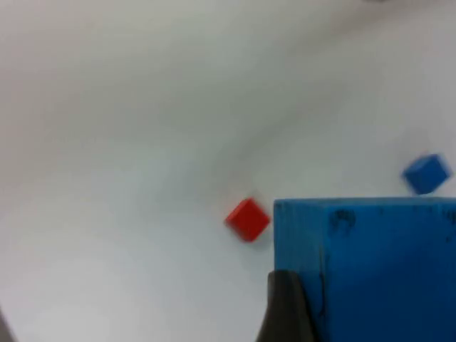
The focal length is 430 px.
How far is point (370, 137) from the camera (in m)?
0.462
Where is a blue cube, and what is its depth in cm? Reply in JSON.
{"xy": [427, 173], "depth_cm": 43.8}
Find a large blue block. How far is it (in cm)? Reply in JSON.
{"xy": [377, 271], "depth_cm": 8.9}
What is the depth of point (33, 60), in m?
0.392
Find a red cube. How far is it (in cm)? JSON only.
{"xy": [249, 219], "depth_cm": 39.4}
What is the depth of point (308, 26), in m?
0.459
